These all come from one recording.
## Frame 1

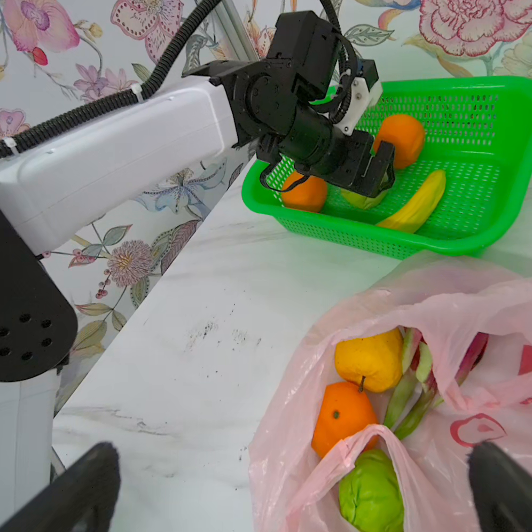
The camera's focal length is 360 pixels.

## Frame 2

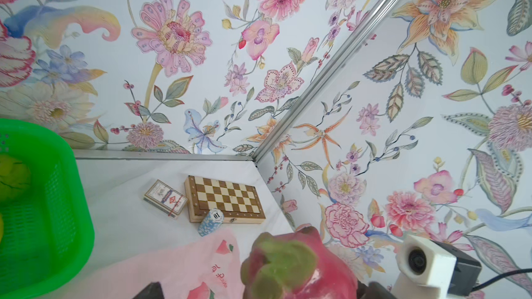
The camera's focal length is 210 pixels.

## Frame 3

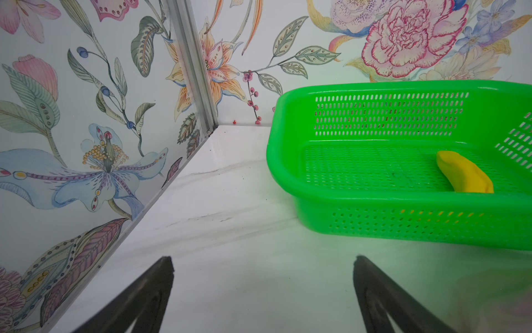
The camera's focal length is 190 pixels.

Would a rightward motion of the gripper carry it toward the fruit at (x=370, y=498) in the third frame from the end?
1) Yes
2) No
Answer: 1
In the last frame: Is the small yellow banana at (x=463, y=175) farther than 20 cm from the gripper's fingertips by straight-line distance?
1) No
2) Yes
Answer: 2
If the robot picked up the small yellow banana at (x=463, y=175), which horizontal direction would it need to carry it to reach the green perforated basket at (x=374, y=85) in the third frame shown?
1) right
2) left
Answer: 2
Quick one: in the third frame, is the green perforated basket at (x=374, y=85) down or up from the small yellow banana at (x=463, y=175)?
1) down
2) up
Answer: 2
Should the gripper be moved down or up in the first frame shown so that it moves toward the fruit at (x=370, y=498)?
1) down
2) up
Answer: 1
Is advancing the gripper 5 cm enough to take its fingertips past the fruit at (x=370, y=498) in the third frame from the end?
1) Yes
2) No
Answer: 2
